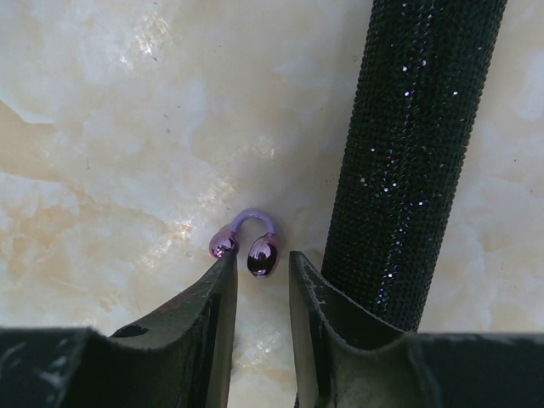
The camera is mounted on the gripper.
the purple earbud distance to camera:
5.9 inches
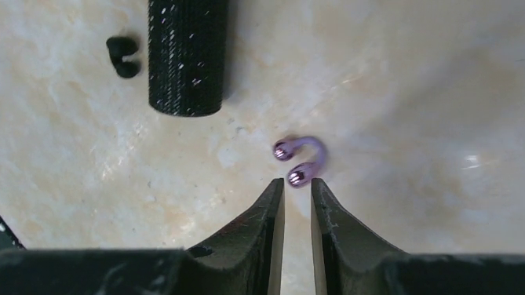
the pale purple earbud distance to camera:
7.7 inches
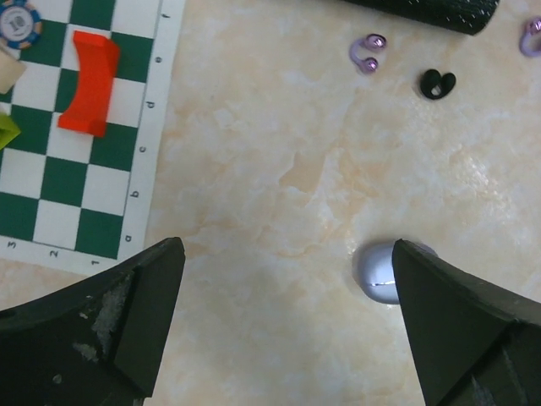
the purple earbud at x=372, y=42 distance to camera:
11.0 inches
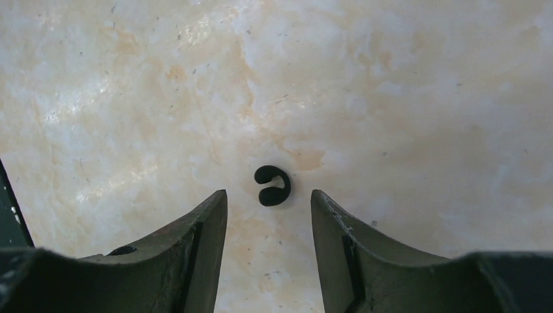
the black earbud distance to camera:
7.4 inches
